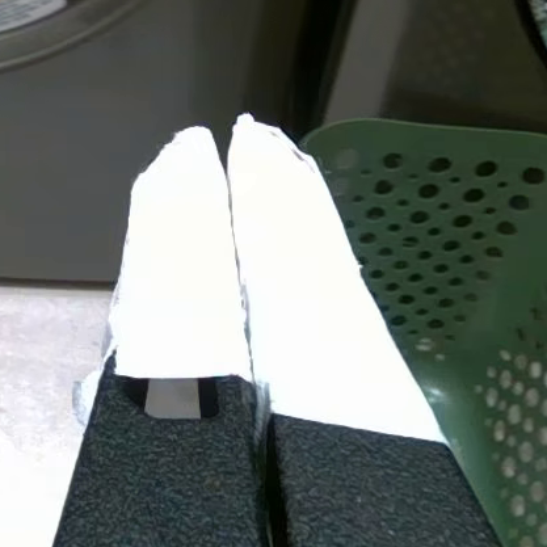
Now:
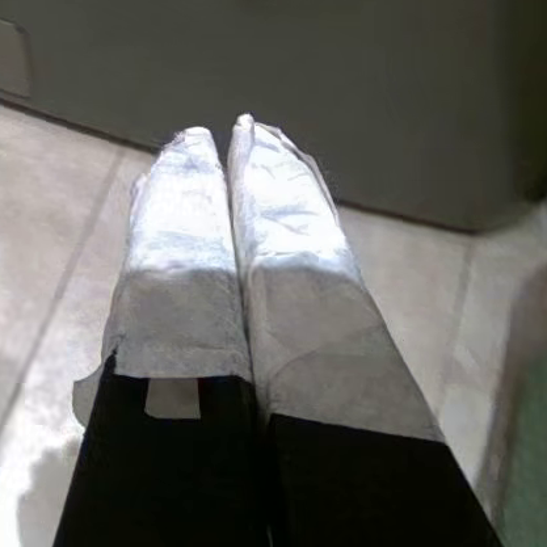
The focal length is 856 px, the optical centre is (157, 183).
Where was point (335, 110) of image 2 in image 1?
[49, 192]
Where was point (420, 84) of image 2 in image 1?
[100, 150]
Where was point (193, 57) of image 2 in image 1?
out of view
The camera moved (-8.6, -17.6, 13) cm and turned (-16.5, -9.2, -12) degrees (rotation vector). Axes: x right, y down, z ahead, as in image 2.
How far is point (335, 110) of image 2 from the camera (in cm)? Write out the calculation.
In image 1: (49, 192)
Lens distortion: small
Corrected for the turn = (49, 192) rotated by (16.5, 9.2, 12) degrees = (212, -68)
Shift in y = -68 - 110 = -178 px
Pixels from centre = -68 - 183 = -251 px
Depth = (focal length * move down - pixels from centre * move ahead) / shift = (856 * (-17.6) - (-251) * 13) / (-178) = (-15065.6 - (-3263)) / (-178) = -11802.6 / (-178) = 66.3 cm
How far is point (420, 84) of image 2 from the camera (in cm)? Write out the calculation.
In image 1: (100, 150)
Lens distortion: small
Corrected for the turn = (100, 150) rotated by (16.5, 9.2, 12) degrees = (274, -103)
Shift in y = -103 - 84 = -187 px
Pixels from centre = -103 - 183 = -286 px
Depth = (focal length * move down - pixels from centre * move ahead) / shift = (856 * (-17.6) - (-286) * 13) / (-187) = (-15065.6 - (-3718)) / (-187) = -11347.6 / (-187) = 60.7 cm
